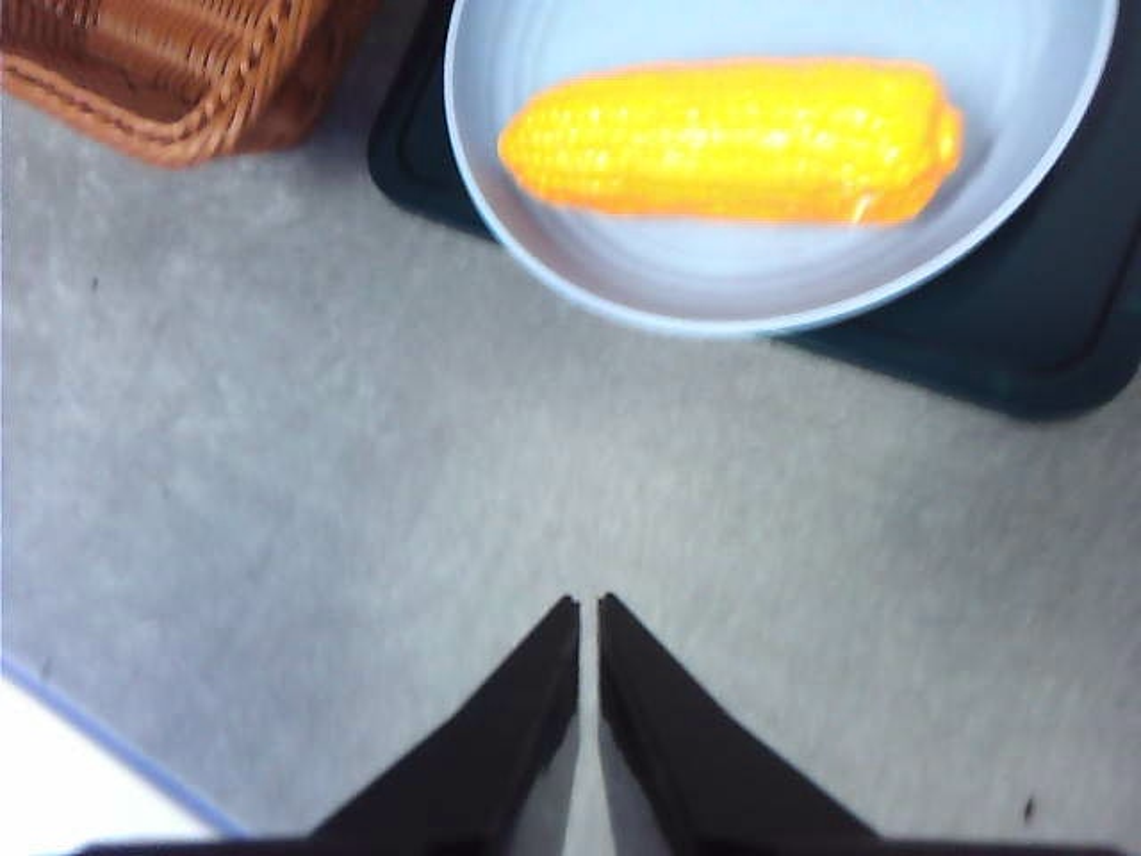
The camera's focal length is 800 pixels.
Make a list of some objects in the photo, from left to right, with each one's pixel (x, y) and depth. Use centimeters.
brown wicker basket: [164, 82]; 34.0 cm
yellow corn cob: [779, 139]; 21.6 cm
light gray bowl: [1024, 74]; 23.4 cm
black tray: [1043, 320]; 23.1 cm

